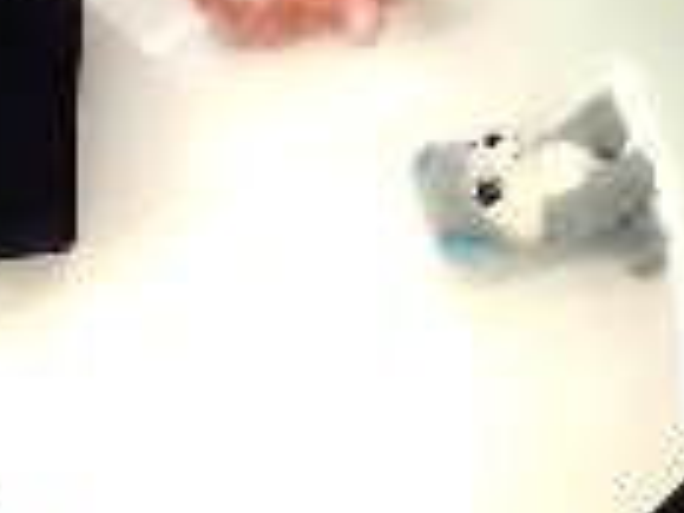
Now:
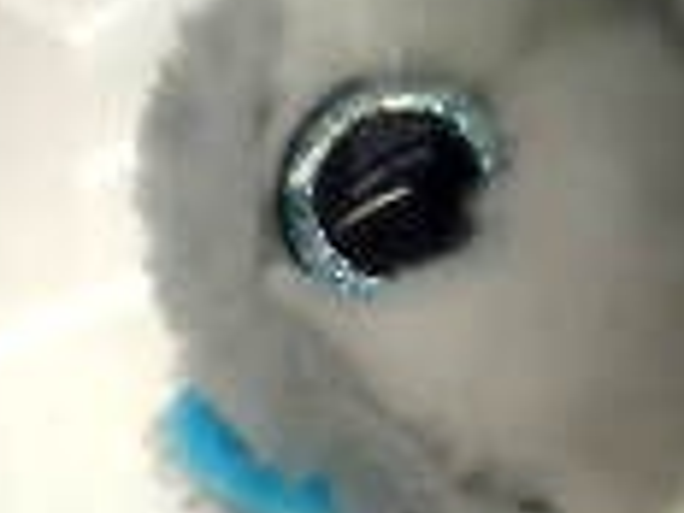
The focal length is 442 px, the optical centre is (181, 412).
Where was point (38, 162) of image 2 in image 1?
[338, 178]
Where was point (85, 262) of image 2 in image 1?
[362, 218]
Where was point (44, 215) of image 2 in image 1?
[341, 198]
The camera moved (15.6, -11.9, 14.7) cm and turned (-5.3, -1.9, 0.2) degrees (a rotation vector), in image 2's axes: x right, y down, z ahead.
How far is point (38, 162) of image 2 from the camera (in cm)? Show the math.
Same point in image 1: (338, 178)
Lens distortion: too large to triangulate
Depth by eye ≈ 10.9 cm
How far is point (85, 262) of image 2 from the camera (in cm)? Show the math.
Same point in image 1: (362, 218)
Lens distortion: too large to triangulate
Depth by eye ≈ 11.0 cm
